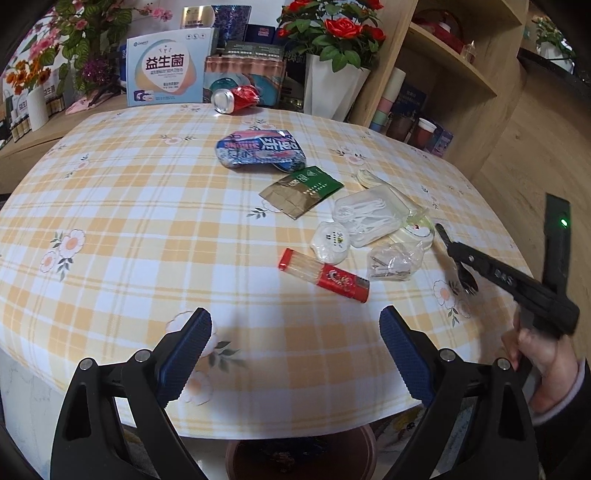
The picture puts the crushed red can at pixel (x=236, y=98) at a depth of 37.1 centimeters.
Depth-wise, point (x=199, y=134) exceeds the checked tablecloth at pixel (x=129, y=229) by 14.3 centimeters.
Comparing the red box at pixel (x=323, y=275) and the green-brown packet at pixel (x=301, y=190), the more distant object is the green-brown packet.
Judging by eye, the white round lid at pixel (x=330, y=241) is 21.1 centimeters from the camera.
